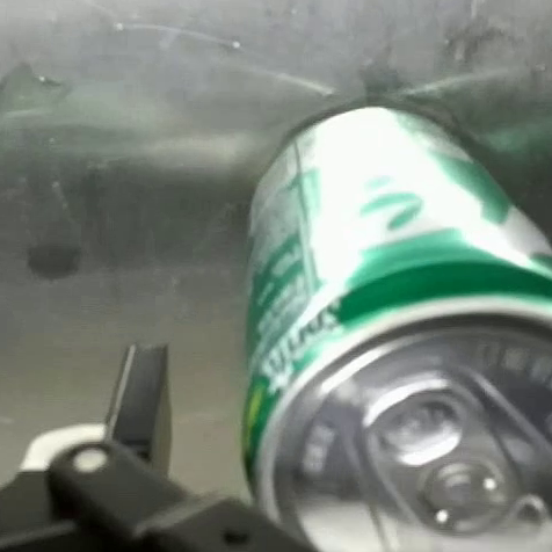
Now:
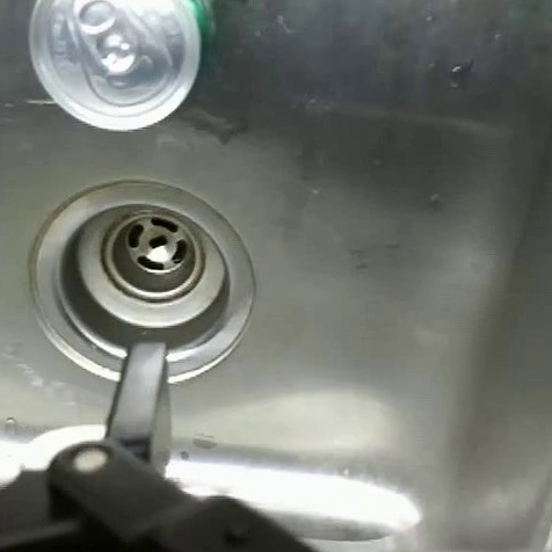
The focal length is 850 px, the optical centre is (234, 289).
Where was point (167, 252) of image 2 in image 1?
out of view
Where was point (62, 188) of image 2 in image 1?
hidden
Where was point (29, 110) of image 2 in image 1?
hidden
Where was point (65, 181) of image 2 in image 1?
hidden
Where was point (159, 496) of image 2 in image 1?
on the gripper
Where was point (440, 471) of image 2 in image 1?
out of view
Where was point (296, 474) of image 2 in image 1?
out of view
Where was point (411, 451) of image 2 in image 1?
out of view
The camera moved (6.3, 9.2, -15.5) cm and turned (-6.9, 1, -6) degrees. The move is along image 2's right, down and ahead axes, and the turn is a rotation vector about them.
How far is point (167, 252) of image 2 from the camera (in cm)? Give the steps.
Match in image 1: out of view, so can't triangulate
Depth by eye ≈ 45.0 cm
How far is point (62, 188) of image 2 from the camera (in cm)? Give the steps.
Match in image 1: hidden, so can't triangulate
Depth by eye ≈ 41.1 cm
